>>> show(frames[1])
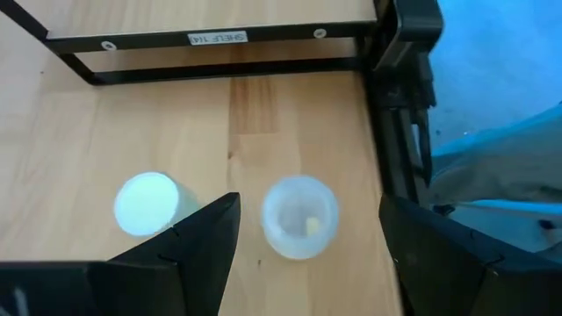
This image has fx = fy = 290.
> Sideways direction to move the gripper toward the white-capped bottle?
left
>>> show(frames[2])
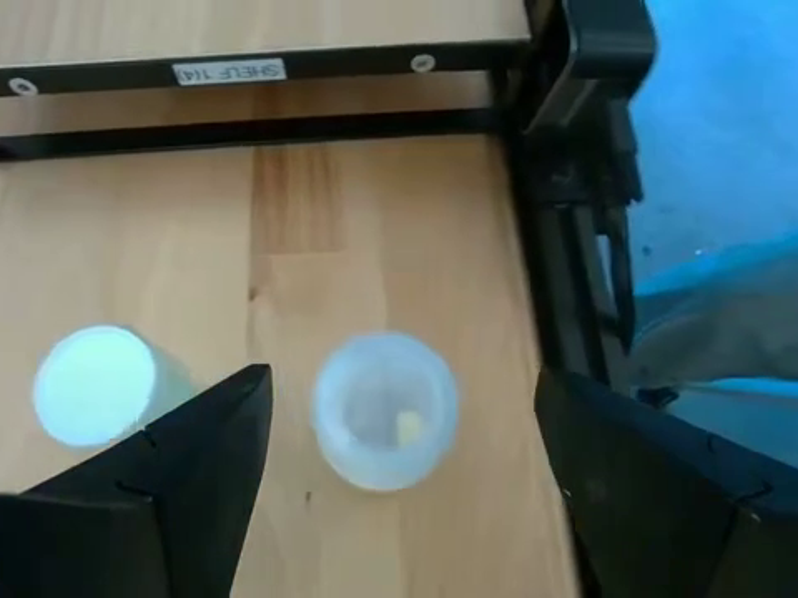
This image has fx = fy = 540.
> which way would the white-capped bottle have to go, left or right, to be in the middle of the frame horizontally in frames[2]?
right
